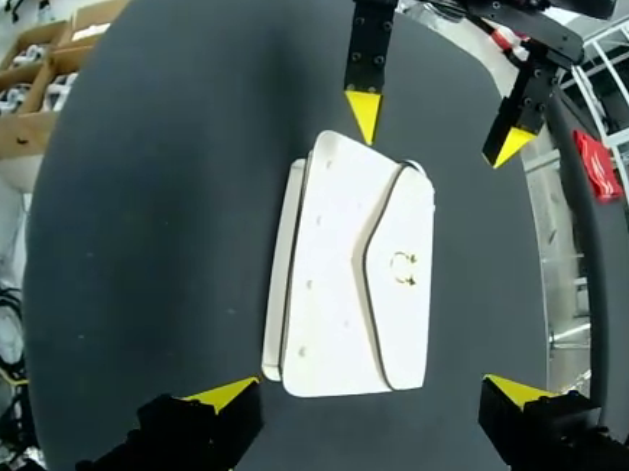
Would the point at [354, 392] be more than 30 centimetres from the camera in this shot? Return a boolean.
false
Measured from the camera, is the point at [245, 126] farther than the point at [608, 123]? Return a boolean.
false
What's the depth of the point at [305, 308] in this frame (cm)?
19.8
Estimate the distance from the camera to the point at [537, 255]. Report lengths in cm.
42.9
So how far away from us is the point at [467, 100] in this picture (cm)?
45.9
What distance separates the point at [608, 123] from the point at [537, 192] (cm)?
142.2
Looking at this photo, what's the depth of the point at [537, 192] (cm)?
196.7
